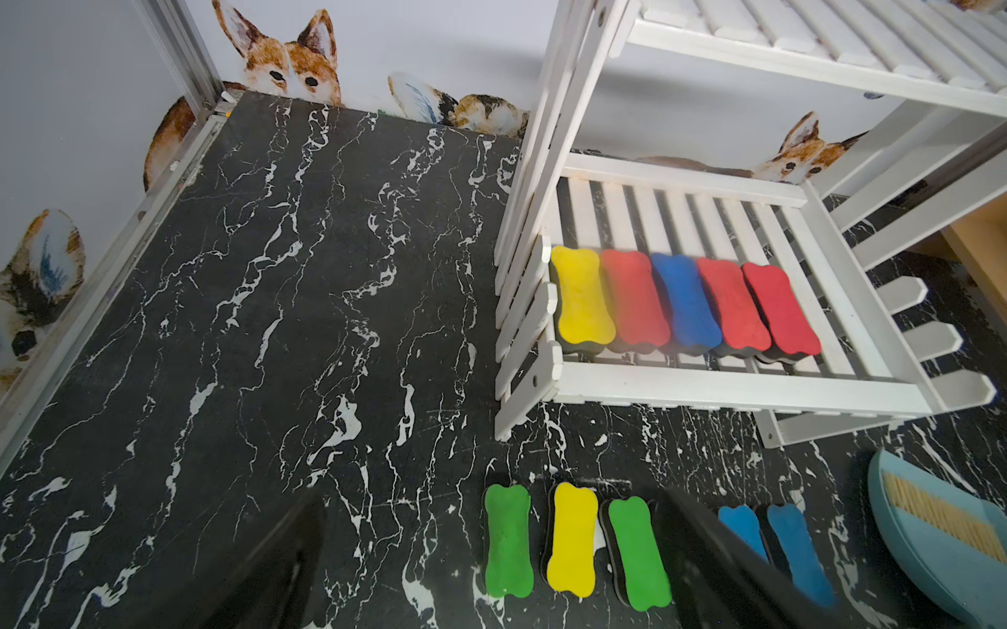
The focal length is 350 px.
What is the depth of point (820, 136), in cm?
54.9
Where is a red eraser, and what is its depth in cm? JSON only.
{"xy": [746, 335], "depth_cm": 23.4}
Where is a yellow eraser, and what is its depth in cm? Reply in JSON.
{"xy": [575, 503], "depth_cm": 29.7}
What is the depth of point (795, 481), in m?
0.353
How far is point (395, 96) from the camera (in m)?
0.529
